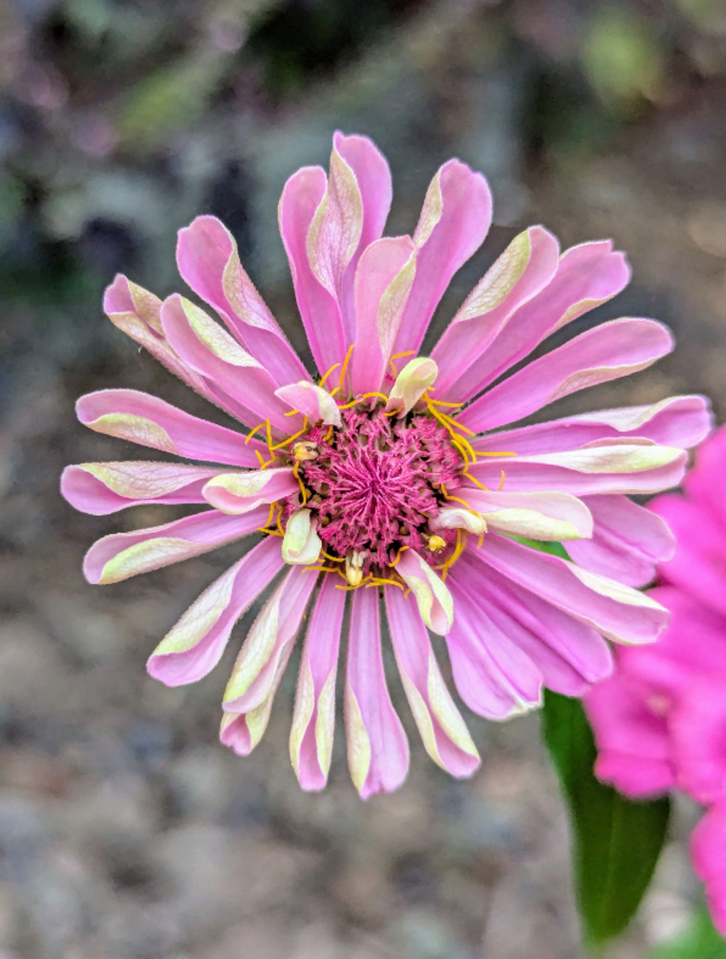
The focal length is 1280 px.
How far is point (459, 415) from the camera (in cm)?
14.5
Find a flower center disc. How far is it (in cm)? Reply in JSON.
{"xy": [376, 482], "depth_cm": 14.2}
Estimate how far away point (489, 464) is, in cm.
14.4
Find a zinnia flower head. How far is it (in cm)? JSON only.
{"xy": [393, 469], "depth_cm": 14.2}
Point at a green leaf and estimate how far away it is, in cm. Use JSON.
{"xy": [602, 826], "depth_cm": 15.1}
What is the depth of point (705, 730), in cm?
13.6
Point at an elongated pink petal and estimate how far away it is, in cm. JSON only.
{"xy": [611, 425], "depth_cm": 13.5}
